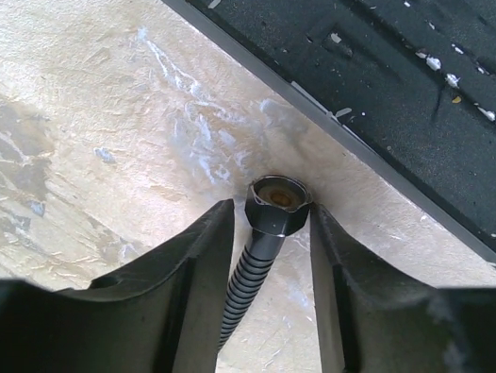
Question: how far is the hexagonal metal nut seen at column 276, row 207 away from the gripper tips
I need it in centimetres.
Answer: 1.9 cm

